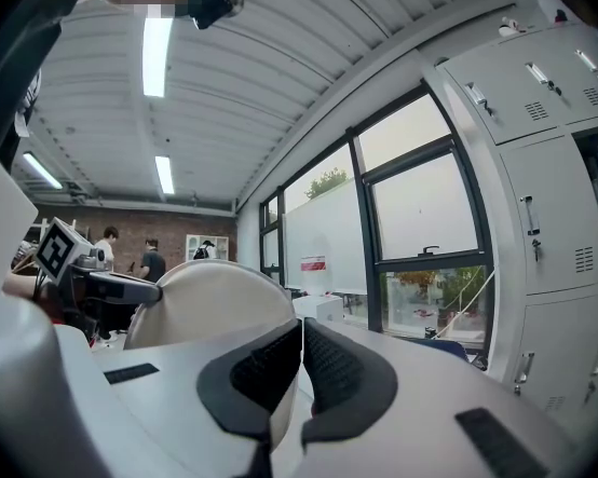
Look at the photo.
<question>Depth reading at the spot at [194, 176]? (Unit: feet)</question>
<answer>9 feet</answer>
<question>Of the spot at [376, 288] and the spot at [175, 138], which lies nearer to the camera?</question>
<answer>the spot at [376, 288]</answer>
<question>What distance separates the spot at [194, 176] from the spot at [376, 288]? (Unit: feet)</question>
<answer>12 feet</answer>
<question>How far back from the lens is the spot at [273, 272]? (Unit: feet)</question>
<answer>11 feet</answer>
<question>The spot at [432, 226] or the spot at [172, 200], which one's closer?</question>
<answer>the spot at [432, 226]</answer>
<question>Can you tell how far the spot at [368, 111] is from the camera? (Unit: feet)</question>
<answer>5 feet</answer>
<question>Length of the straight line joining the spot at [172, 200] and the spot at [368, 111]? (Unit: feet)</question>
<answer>15 feet</answer>
